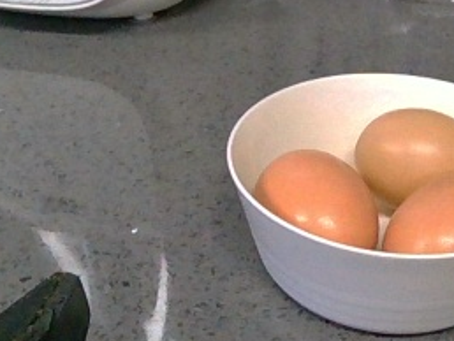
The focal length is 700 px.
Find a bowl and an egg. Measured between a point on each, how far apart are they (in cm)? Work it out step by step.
Bowl: at (365, 289), depth ≈ 21.8 cm
Egg: at (307, 187), depth ≈ 24.0 cm
Gap in the image plane ≈ 3.5 cm
Depth gap = 24.0 − 21.8 = 2.2 cm
Straight-line distance = √(gap in the image plane² + depth gap²) = √(3.5² + 2.2²) = 4.1 cm
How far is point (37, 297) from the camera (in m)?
0.090
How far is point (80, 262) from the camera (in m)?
0.266
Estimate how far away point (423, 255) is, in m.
0.203
